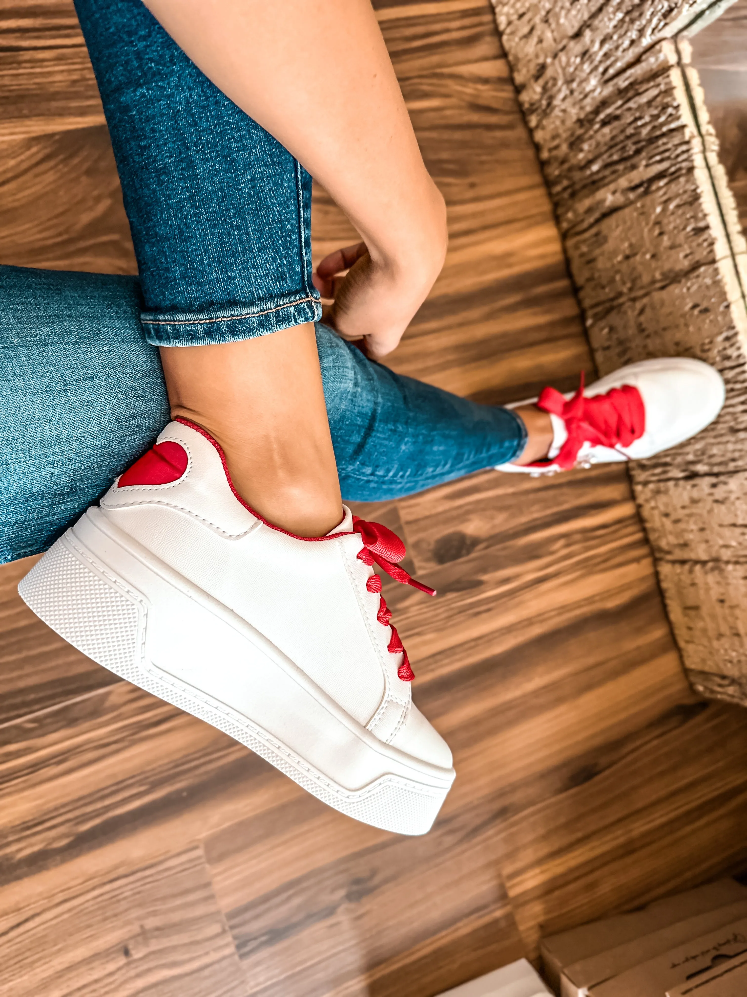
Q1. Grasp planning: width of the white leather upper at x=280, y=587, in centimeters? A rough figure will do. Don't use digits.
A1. Nine centimetres

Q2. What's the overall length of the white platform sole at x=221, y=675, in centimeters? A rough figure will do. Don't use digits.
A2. Twenty-seven centimetres

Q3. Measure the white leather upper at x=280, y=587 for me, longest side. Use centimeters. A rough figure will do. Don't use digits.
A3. Twenty-five centimetres

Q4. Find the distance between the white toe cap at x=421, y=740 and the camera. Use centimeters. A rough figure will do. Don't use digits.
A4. Fifty-two centimetres

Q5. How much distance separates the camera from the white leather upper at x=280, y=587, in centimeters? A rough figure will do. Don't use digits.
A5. Forty-five centimetres

